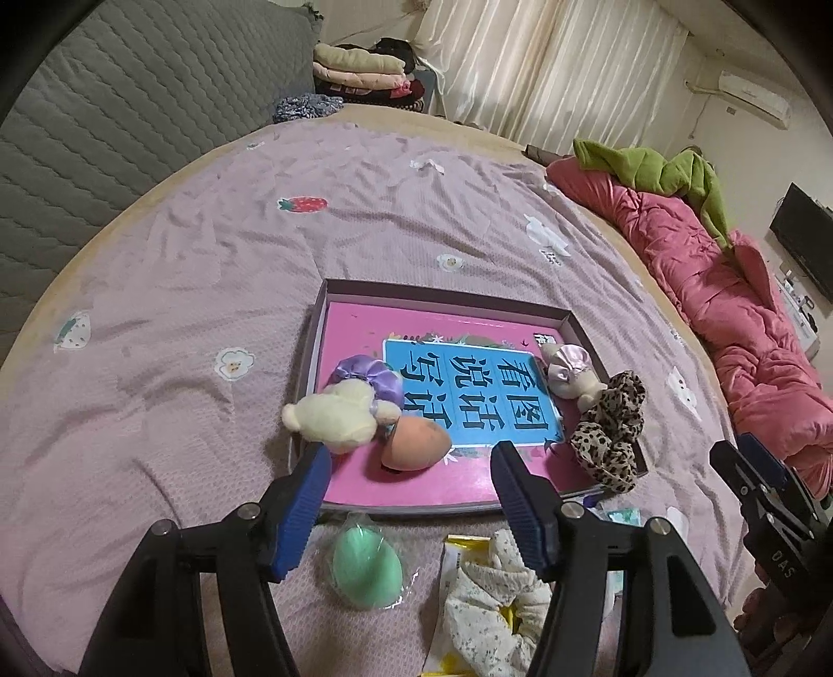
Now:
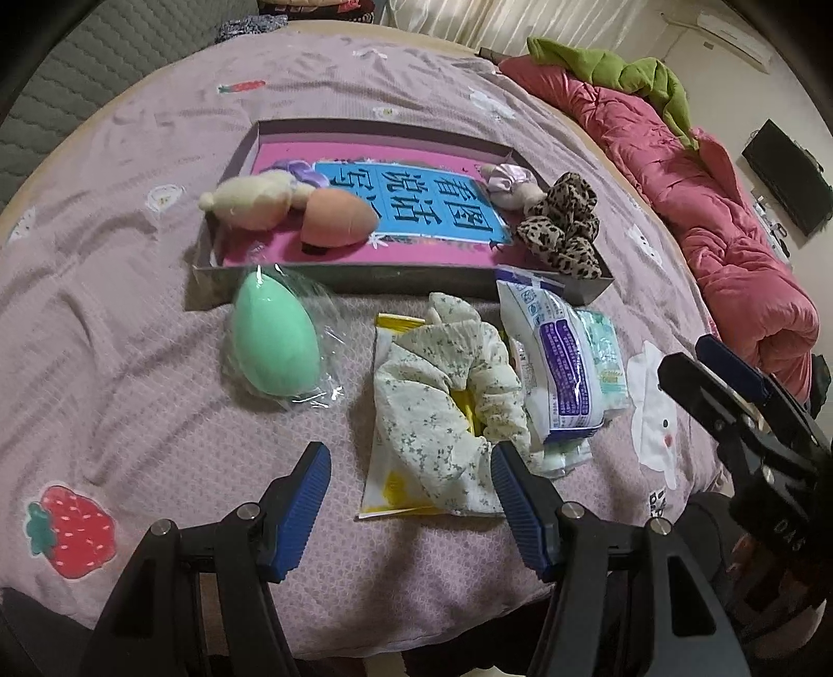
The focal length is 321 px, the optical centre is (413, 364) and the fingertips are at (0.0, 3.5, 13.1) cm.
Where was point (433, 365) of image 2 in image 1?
[491, 596]
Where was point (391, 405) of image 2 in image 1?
[457, 622]
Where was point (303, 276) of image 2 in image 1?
[390, 517]
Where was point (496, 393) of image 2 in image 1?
[533, 606]
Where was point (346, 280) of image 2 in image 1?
[425, 516]
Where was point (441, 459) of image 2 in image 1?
[487, 656]
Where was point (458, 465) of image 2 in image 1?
[499, 658]
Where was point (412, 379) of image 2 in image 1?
[474, 605]
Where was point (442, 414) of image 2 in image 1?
[492, 627]
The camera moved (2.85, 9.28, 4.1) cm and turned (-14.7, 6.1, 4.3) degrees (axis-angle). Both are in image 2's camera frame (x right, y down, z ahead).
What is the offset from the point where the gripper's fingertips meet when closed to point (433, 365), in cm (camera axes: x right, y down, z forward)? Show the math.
Same point in image 1: (491, 596)
Lens distortion: too large to triangulate
Depth ≈ 14.6 cm
Right of the camera = (x - centre x) * depth / focal length = (433 - 413) * 14.6 / 321 = 0.9 cm
Down from the camera = (y - centre y) * depth / focal length = (365 - 364) * 14.6 / 321 = 0.0 cm
From the fingertips = (right, down, depth) - fingertips = (0.9, 0.0, 14.6) - (0.0, 3.5, 13.1) = (0.9, -3.5, 1.5) cm
Is that point where the fingertips would close? no
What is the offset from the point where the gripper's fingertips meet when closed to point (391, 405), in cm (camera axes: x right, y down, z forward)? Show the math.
Same point in image 1: (457, 622)
Lens distortion: too large to triangulate
Depth ≈ 14.1 cm
Right of the camera = (x - centre x) * depth / focal length = (391 - 413) * 14.1 / 321 = -1.0 cm
Down from the camera = (y - centre y) * depth / focal length = (405 - 364) * 14.1 / 321 = 1.8 cm
From the fingertips = (right, down, depth) - fingertips = (-1.0, 1.8, 14.1) - (0.0, 3.5, 13.1) = (-1.0, -1.7, 1.0) cm
Is that point where the fingertips would close? maybe
